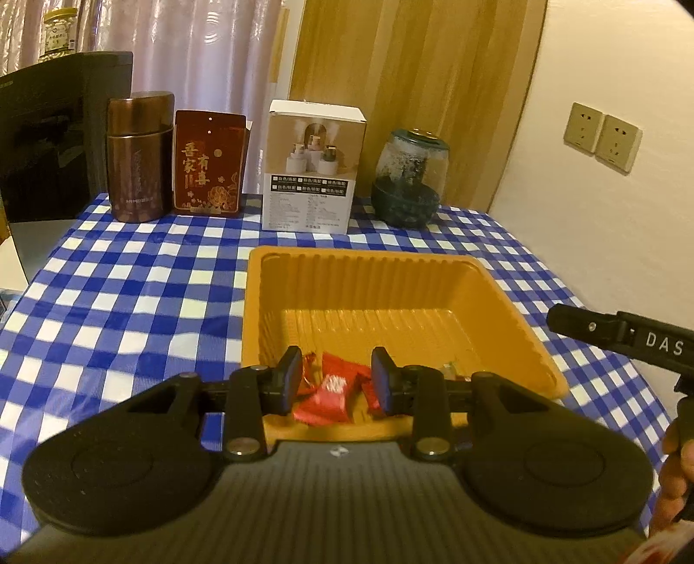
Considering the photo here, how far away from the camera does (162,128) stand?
0.394 metres

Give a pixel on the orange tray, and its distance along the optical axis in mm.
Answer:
(508, 307), 315 mm

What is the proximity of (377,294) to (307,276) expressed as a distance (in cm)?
8.5

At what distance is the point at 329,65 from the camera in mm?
474

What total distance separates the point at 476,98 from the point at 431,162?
0.779 ft

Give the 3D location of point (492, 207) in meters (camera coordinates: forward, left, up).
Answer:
(0.731, -0.386, 0.168)

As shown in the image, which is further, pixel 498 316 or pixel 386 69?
pixel 386 69

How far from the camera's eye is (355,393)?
0.867 ft

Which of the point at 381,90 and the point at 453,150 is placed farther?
the point at 453,150

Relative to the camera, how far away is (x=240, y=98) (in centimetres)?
116.6

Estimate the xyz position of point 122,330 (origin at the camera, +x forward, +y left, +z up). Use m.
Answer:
(0.273, 0.220, -0.057)

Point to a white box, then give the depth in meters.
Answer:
[310, 169], 0.442 meters

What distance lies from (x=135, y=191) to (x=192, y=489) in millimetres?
485

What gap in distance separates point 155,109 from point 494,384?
1.649ft

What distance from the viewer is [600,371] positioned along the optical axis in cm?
33.8

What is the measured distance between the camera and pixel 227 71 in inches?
42.66

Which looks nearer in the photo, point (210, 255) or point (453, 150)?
point (210, 255)

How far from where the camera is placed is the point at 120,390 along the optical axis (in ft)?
0.725

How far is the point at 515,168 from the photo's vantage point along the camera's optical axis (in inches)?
25.44
